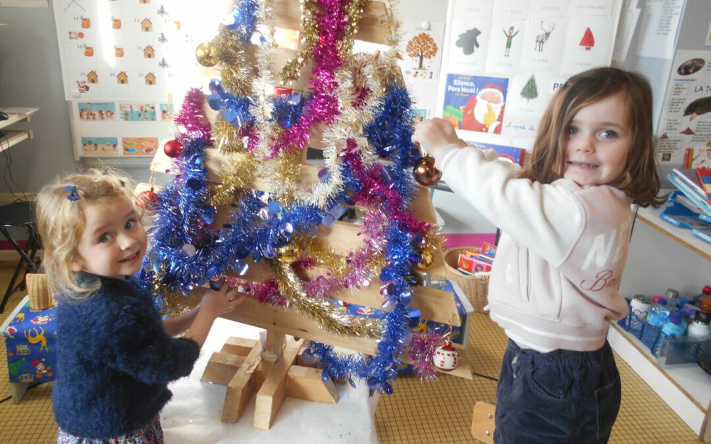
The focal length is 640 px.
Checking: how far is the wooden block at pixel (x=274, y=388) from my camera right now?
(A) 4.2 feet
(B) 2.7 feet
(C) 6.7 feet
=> A
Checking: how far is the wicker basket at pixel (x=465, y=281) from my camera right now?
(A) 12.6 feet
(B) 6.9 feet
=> B
